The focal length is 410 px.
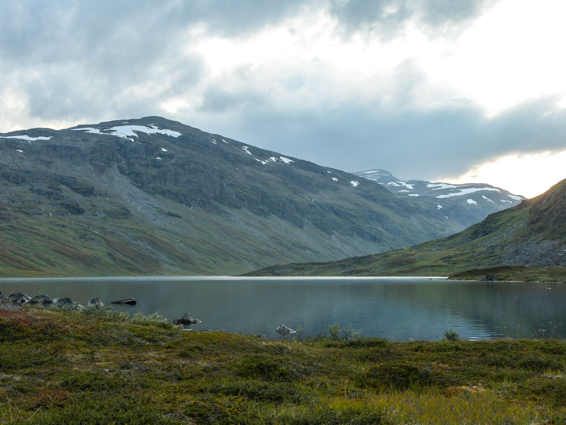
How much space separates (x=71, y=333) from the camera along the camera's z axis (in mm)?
26854

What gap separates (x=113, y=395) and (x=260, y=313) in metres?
53.4

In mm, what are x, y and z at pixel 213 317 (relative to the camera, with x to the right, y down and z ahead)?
(-10571, 16098, 62301)

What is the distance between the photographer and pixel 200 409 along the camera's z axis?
13661mm

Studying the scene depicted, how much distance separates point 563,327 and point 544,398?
41266mm

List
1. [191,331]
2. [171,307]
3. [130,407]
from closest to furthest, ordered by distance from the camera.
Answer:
1. [130,407]
2. [191,331]
3. [171,307]

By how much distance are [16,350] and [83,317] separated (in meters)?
16.2

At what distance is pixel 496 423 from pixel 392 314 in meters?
56.1

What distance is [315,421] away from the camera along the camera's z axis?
12.2 meters

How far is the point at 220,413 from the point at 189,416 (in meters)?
1.02

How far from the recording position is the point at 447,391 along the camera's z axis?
17749 millimetres

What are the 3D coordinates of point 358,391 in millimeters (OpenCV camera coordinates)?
(3251, 7702, 17407)

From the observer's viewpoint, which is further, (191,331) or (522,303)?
(522,303)

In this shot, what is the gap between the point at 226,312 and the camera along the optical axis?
6915cm

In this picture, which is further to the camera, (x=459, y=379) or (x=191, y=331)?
(x=191, y=331)

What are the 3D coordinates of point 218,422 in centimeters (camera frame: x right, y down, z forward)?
(-201, 660, 1279)

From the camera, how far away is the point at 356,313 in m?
68.3

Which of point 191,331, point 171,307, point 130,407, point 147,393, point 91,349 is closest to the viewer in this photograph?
point 130,407

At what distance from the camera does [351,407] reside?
1332cm

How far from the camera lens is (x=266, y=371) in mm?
20490

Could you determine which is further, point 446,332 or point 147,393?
point 446,332

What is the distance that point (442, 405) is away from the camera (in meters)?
14.5

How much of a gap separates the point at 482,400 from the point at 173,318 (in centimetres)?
5139
